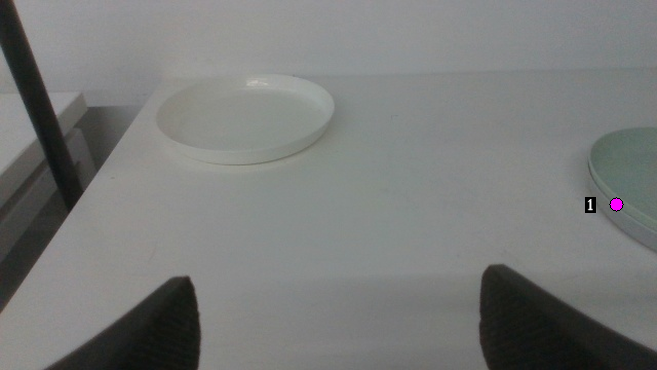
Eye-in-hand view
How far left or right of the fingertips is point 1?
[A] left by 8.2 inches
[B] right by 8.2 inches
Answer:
[B] right by 8.2 inches
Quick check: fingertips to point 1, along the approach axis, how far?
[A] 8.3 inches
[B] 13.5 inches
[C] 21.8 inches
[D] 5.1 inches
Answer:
[A] 8.3 inches
